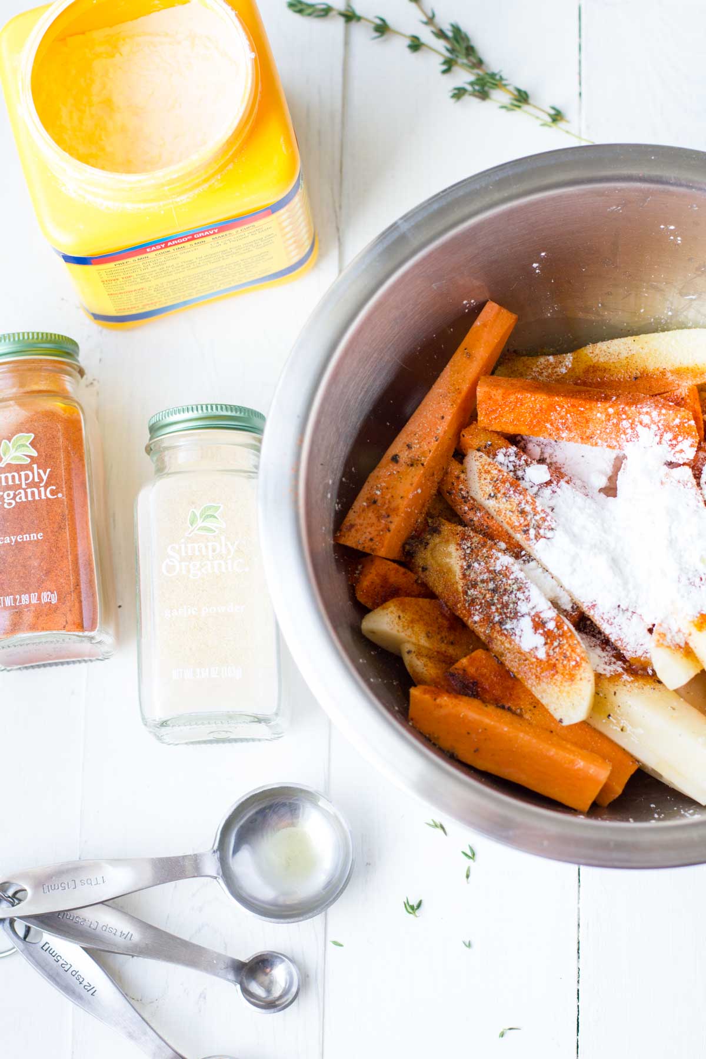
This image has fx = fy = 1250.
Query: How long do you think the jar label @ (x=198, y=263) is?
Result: About 3.2 in
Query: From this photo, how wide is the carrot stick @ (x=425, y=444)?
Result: About 0.7 in
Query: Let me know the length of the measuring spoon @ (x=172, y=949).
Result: About 3.7 in
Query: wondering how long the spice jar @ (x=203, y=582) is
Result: About 4.4 in
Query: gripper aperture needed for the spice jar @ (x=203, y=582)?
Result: About 1.6 in
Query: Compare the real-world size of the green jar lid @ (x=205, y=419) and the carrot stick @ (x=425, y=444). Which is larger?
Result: The carrot stick
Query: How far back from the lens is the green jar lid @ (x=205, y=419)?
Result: About 16.2 in
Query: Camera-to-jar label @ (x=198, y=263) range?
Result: About 16.6 in
